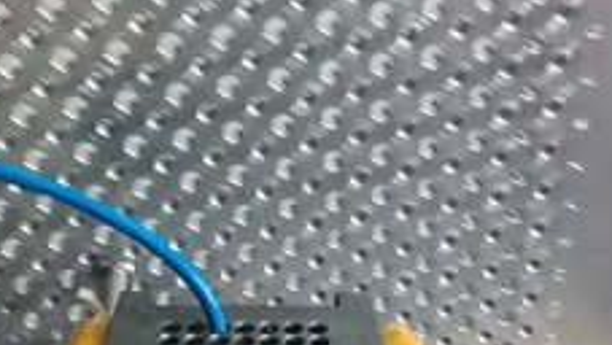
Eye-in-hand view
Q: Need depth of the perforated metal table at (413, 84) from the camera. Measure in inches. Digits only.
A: 13.0
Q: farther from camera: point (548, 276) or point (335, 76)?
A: point (548, 276)
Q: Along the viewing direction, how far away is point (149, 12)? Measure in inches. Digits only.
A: 11.7
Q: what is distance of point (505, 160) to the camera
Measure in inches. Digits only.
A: 14.0
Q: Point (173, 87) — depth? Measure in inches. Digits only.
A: 12.4
